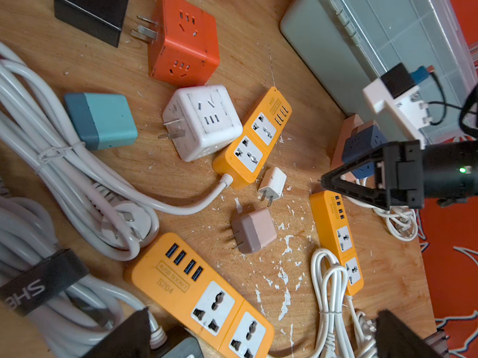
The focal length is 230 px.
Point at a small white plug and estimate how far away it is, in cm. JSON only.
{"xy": [272, 182], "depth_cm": 30.5}
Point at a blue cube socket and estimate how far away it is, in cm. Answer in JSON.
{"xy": [99, 113], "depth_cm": 19.2}
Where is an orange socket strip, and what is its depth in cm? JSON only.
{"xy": [171, 273], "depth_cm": 19.7}
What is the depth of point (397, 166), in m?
0.238
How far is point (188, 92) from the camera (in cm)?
21.5
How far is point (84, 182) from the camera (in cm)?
17.0
